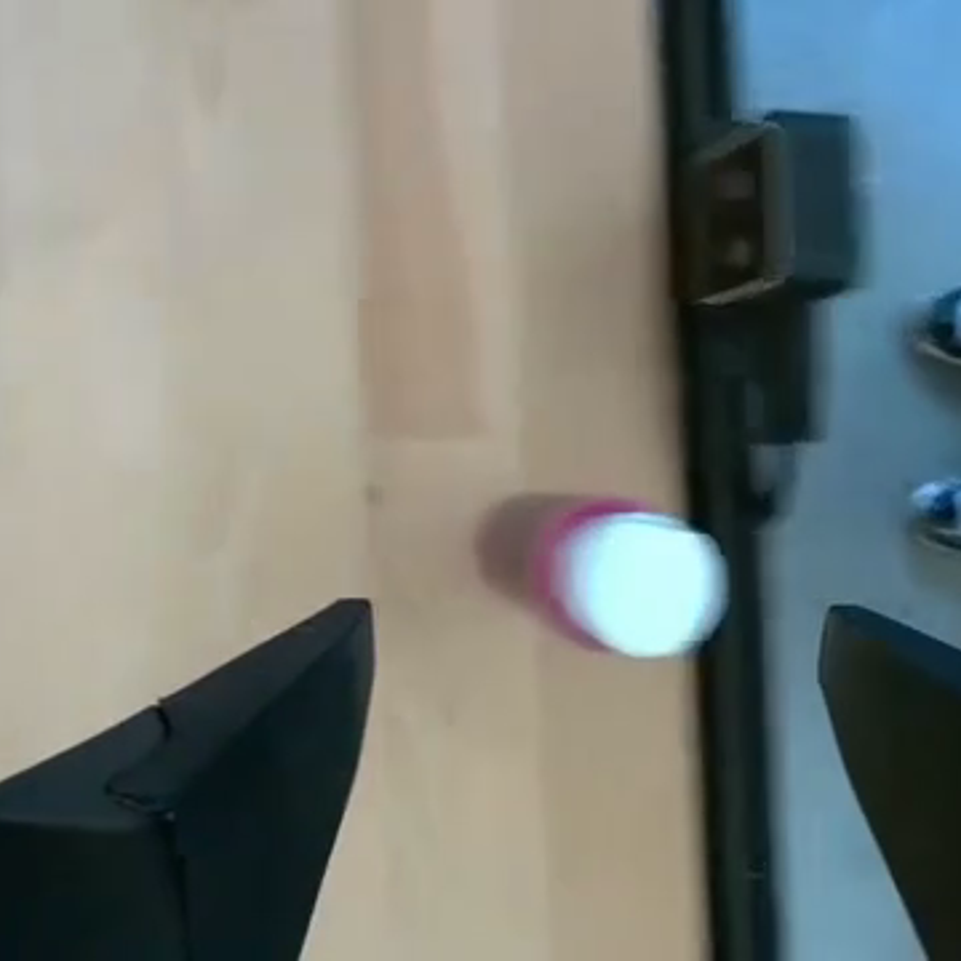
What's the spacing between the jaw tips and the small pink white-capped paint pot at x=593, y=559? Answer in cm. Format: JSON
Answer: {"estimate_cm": 5.6}
